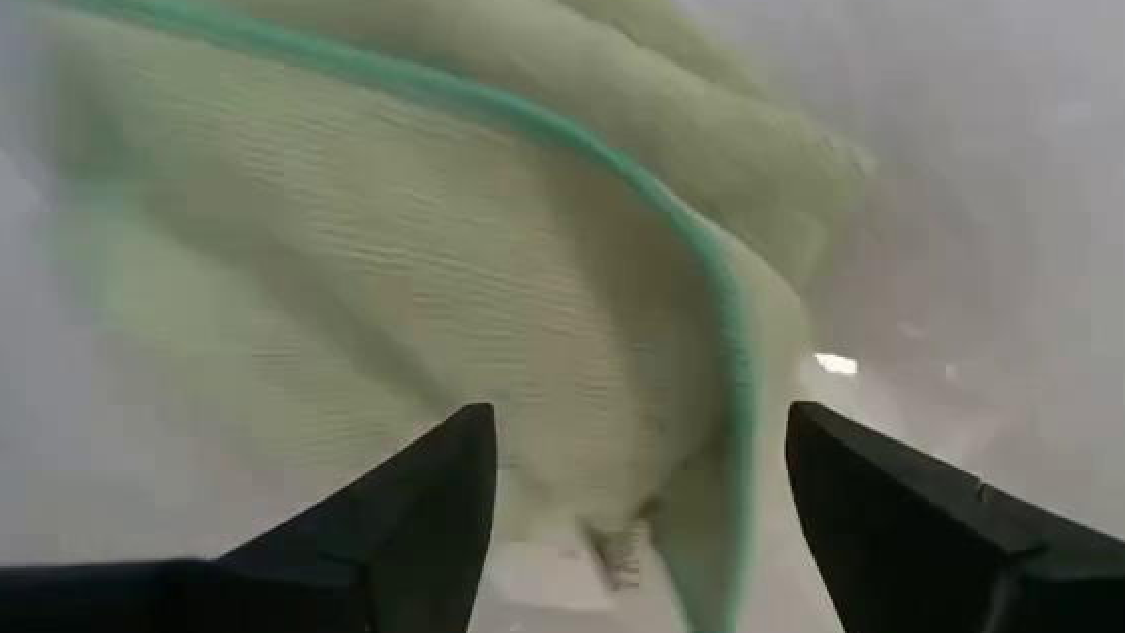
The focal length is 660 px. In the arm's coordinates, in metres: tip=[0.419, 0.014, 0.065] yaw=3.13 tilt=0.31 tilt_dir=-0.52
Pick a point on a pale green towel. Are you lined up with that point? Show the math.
Pale green towel: at (388, 238)
Spot straight below the gripper: (684, 348)
Gap right in the picture: about -0.074 m
Gap up in the picture: about 0.026 m
Picture right, in the arm's axes = (cos(yaw), sin(yaw)) = (cos(3.13), sin(3.13)) = (-1.000, 0.012)
Picture up, in the arm's axes = (-sin(yaw), cos(yaw)) = (-0.012, -1.000)
Move = gap right * picture right + gap up * picture up = -0.074 * (-1.000, 0.012) + 0.026 * (-0.012, -1.000) = (0.074, -0.027) m
Target = tip + move = (0.419, 0.014) + (0.074, -0.027) = (0.493, -0.013) m
Length of the move = sqrt(0.074^2 + (-0.027)^2) = 0.079 m
Lined up (within 0.02 m)? 0.079 >= 0.02, so no
